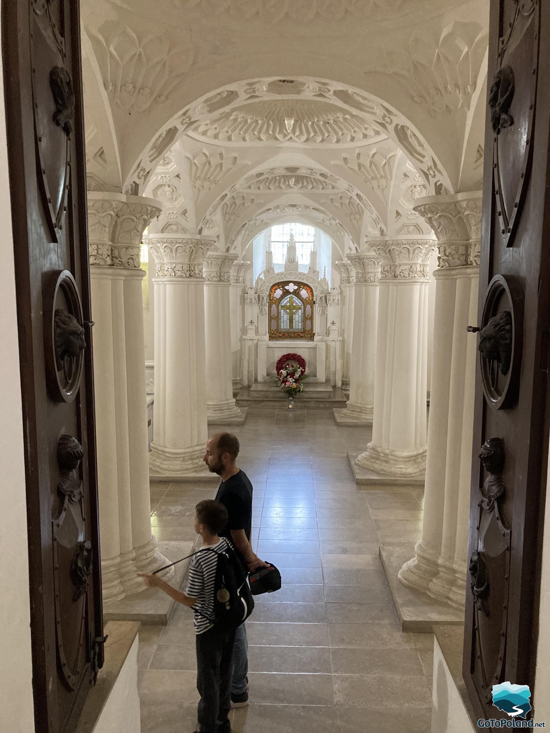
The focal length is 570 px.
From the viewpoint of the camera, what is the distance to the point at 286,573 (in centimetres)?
600

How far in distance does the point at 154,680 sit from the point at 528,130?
168 inches

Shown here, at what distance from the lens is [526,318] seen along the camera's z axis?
1783 millimetres

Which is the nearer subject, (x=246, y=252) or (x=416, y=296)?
(x=416, y=296)

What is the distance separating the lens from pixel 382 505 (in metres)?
7.93

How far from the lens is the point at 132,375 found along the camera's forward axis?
5344mm

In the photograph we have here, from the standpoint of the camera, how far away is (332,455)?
10656mm

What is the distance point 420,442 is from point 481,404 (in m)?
6.95

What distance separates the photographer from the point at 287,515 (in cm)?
763

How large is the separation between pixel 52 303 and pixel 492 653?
200cm

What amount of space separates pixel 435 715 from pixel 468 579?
1.01 m

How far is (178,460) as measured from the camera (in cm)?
901

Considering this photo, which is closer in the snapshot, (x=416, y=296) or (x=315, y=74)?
(x=315, y=74)

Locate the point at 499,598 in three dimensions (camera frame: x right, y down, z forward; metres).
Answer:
(0.80, 0.83, 2.04)

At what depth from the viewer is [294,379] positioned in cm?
1590

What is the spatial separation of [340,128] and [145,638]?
6.89 m

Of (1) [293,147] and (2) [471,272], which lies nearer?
(2) [471,272]

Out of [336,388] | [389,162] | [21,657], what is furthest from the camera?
[336,388]

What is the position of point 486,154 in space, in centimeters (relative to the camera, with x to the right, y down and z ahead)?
(89, -89, 239)

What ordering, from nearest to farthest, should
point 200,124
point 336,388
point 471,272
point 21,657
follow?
1. point 21,657
2. point 471,272
3. point 200,124
4. point 336,388

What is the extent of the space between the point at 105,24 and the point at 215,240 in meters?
5.02

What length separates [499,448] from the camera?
6.73ft

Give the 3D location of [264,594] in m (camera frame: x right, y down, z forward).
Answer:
(-0.10, 2.26, 5.65)
